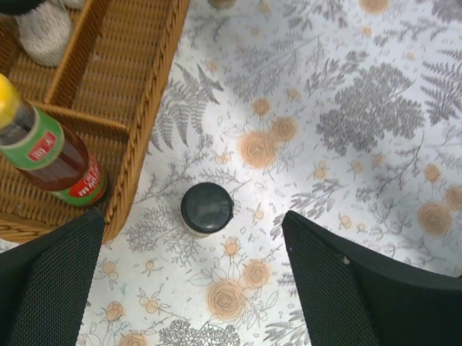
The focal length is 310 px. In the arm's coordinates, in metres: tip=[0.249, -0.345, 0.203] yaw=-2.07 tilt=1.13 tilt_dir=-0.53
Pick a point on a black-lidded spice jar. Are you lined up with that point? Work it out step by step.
Black-lidded spice jar: at (206, 205)
Spot straight below the gripper: (184, 239)
Offset right in the picture ≈ 0.015 m
Offset up in the picture ≈ 0.019 m
Picture right, in the arm's axes = (cos(yaw), sin(yaw)) = (cos(-2.07), sin(-2.07)) = (-0.479, -0.878)
Picture up, in the arm's axes = (-sin(yaw), cos(yaw)) = (0.878, -0.479)
Move = offset right × picture right + offset up × picture up = 0.015 × (-0.479, -0.878) + 0.019 × (0.878, -0.479) = (0.009, -0.022) m
Goal = tip + move = (0.249, -0.345) + (0.009, -0.022) = (0.258, -0.367) m
Length of the move = √(0.009² + (-0.022)²) = 0.024 m
Lined up (within 0.02 m)? 0.024 ≥ 0.02, so no
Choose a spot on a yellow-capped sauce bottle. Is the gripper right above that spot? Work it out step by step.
Yellow-capped sauce bottle: at (40, 147)
Spot straight below the gripper: (184, 239)
Offset right in the picture ≈ -0.096 m
Offset up in the picture ≈ 0.048 m
Picture right, in the arm's axes = (cos(yaw), sin(yaw)) = (cos(-2.07), sin(-2.07)) = (-0.479, -0.878)
Picture up, in the arm's axes = (-sin(yaw), cos(yaw)) = (0.878, -0.479)
Move = offset right × picture right + offset up × picture up = -0.096 × (-0.479, -0.878) + 0.048 × (0.878, -0.479) = (0.088, 0.061) m
Goal = tip + move = (0.249, -0.345) + (0.088, 0.061) = (0.337, -0.284) m
Length of the move = √(0.088² + 0.061²) = 0.107 m
Lined up (within 0.02 m)? 0.107 ≥ 0.02, so no
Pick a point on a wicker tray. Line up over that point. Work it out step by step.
Wicker tray: at (98, 93)
Spot straight below the gripper: (184, 239)
Offset right in the picture ≈ -0.105 m
Offset up in the picture ≈ 0.171 m
Picture right, in the arm's axes = (cos(yaw), sin(yaw)) = (cos(-2.07), sin(-2.07)) = (-0.479, -0.878)
Picture up, in the arm's axes = (-sin(yaw), cos(yaw)) = (0.878, -0.479)
Move = offset right × picture right + offset up × picture up = -0.105 × (-0.479, -0.878) + 0.171 × (0.878, -0.479) = (0.200, 0.010) m
Goal = tip + move = (0.249, -0.345) + (0.200, 0.010) = (0.449, -0.335) m
Length of the move = √(0.200² + 0.010²) = 0.200 m
Already lined up (within 0.02 m)? 0.200 ≥ 0.02, so no
